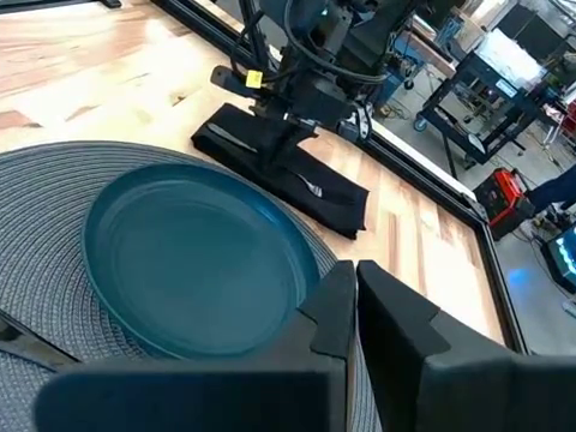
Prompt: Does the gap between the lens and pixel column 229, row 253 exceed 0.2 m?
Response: yep

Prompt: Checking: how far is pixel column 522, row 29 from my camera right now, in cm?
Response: 349 cm

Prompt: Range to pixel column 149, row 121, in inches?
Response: 17 in

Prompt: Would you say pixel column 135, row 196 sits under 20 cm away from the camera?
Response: nope

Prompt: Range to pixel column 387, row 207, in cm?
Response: 59 cm

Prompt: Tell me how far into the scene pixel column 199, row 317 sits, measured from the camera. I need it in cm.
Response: 29 cm

